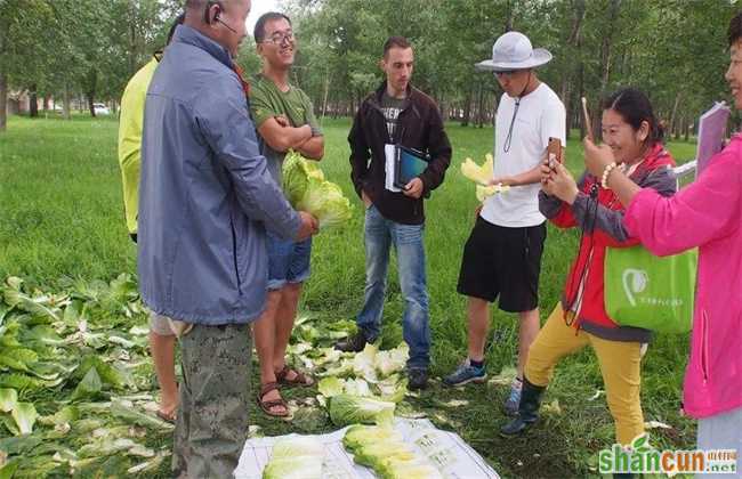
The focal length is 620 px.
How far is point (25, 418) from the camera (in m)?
3.496
